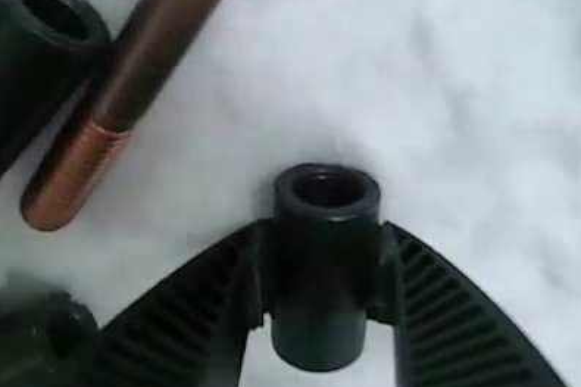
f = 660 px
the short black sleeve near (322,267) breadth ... 2cm
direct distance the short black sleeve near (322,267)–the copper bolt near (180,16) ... 5cm
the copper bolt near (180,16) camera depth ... 10cm
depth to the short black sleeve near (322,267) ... 12cm
